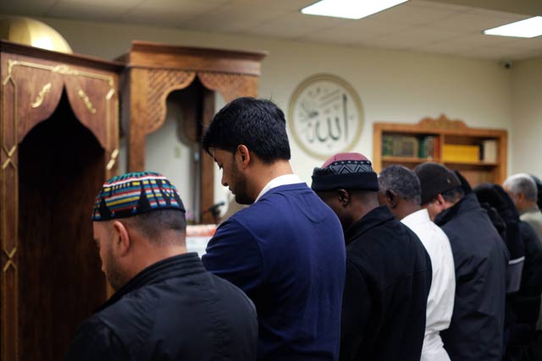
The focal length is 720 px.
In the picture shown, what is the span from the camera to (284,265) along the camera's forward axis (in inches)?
66.3

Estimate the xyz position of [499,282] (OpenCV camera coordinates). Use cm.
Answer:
(100, 45, 314)

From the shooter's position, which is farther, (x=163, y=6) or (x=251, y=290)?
(x=163, y=6)

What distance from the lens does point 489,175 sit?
8273 mm

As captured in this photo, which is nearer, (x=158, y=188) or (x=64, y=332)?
(x=158, y=188)

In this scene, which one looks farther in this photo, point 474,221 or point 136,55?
point 136,55

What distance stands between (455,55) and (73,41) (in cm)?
402

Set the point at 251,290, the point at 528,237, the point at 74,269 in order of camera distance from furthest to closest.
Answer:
1. the point at 74,269
2. the point at 528,237
3. the point at 251,290

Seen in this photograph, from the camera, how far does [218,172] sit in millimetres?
6469

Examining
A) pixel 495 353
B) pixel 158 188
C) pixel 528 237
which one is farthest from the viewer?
pixel 528 237

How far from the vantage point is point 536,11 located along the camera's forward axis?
4215 mm

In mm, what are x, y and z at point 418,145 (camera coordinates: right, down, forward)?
(1597, -375, 7758)

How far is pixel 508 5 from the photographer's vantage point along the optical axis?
169 inches

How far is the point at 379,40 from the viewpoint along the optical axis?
686cm

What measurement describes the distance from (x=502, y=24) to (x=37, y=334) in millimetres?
3837

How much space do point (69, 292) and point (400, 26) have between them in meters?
3.48

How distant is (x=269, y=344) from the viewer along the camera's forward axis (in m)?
1.70

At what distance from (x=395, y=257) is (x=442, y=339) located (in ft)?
3.20

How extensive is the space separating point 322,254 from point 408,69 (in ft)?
19.9

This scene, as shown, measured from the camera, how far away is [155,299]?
129cm

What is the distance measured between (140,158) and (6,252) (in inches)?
51.6

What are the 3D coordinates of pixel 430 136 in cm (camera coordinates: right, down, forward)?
(173, -48, 777)

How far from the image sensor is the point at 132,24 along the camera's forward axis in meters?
6.10
